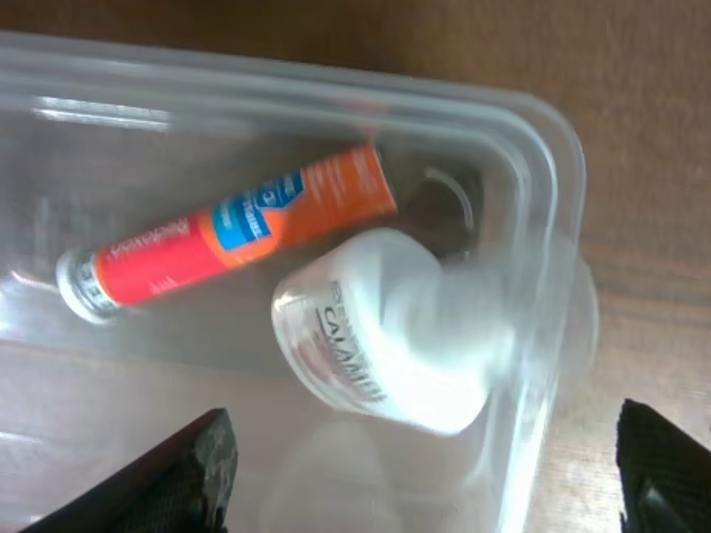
jaw alignment to the container at column 89, row 137: 148 millimetres left, then 26 millimetres up
fingertips → the white bottle at column 396, row 331: 71 millimetres
depth at the container at column 89, row 137: 229 millimetres
